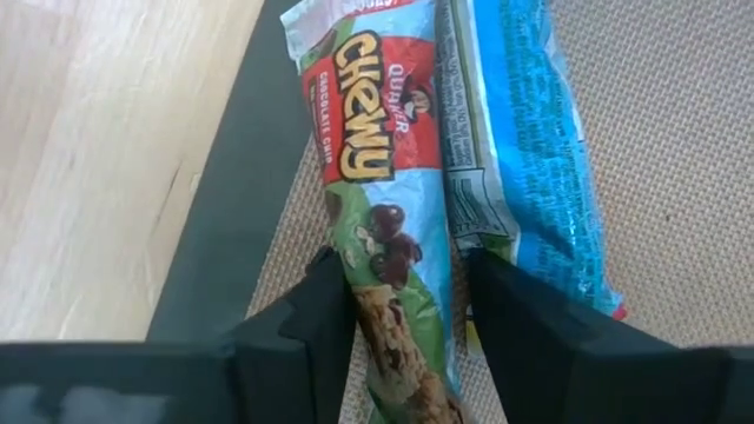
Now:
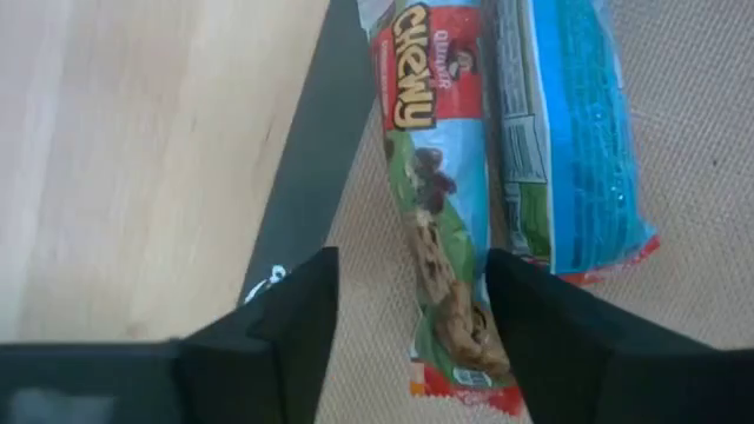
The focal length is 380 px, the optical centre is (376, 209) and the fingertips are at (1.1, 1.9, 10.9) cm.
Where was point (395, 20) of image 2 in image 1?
[337, 49]
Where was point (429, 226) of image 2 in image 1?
[390, 304]
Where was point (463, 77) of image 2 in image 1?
[421, 120]
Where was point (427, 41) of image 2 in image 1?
[379, 76]
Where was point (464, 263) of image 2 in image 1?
[435, 348]
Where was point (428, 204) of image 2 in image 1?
[388, 276]
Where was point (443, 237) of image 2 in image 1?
[409, 316]
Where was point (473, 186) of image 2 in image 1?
[437, 250]
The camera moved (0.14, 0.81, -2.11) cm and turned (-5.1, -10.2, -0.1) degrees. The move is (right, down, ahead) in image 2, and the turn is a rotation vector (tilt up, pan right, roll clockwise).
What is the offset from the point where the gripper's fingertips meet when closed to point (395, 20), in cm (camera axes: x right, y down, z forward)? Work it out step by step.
Match in image 1: (337, 49)
Lens distortion: small
Corrected for the turn = (337, 49) rotated by (5.1, 10.2, 0.1) degrees = (405, 8)
Shift in y = 8 - 20 = -12 px
Pixels from centre = 8 - 209 = -201 px
Depth = (focal length * move down - pixels from centre * move ahead) / shift = (380 * 0.81 - (-201) * (-2.11)) / (-12) = (307.8 - 424.11) / (-12) = -116.31 / (-12) = 9.7 cm
Right of the camera = (x - centre x) * depth / focal length = (395 - 376) * 9.7 / 380 = 0.5 cm
Down from the camera = (y - centre y) * depth / focal length = (20 - 209) * 9.7 / 380 = -4.8 cm
From the fingertips = (right, down, depth) - fingertips = (0.5, -4.8, 9.7) - (1.1, 1.9, 10.9) = (-0.6, -6.7, -1.2) cm
If I closed now, would that point be between the fingertips? no
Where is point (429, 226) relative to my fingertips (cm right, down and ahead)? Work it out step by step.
Match in image 1: (390, 304)
Lens distortion: small
Corrected for the turn = (390, 304) rotated by (5.1, 10.2, 0.1) degrees = (458, 270)
Shift in y = 270 - 226 = 44 px
Pixels from centre = 270 - 209 = 61 px
Depth = (focal length * move down - pixels from centre * move ahead) / shift = (380 * 0.81 - 61 * (-2.11)) / 44 = (307.8 - (-128.71)) / 44 = 436.51 / 44 = 9.9 cm
Right of the camera = (x - centre x) * depth / focal length = (429 - 376) * 9.9 / 380 = 1.4 cm
Down from the camera = (y - centre y) * depth / focal length = (226 - 209) * 9.9 / 380 = 0.4 cm
From the fingertips = (right, down, depth) - fingertips = (1.4, 0.4, 9.9) - (1.1, 1.9, 10.9) = (0.3, -1.5, -1.0) cm
If I closed now, would that point be between the fingertips? maybe
